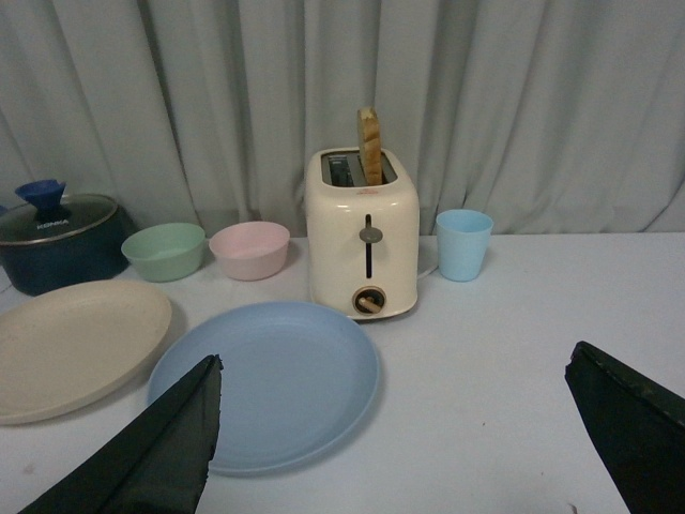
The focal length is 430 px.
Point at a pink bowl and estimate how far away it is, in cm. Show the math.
Position in the image: (258, 261)
Endpoints: (212, 251), (286, 251)
Apparent span = 286 − 212 = 74 px
Real span ≈ 11.3 cm
Distance = focal length × real span / apparent span = 430 × 11.3 / 74 = 65.7 cm
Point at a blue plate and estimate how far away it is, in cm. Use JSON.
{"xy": [301, 374], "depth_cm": 44.9}
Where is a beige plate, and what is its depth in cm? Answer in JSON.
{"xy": [79, 339], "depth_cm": 50.4}
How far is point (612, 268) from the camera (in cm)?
62.3
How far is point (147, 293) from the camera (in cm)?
55.6
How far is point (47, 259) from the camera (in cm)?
56.5
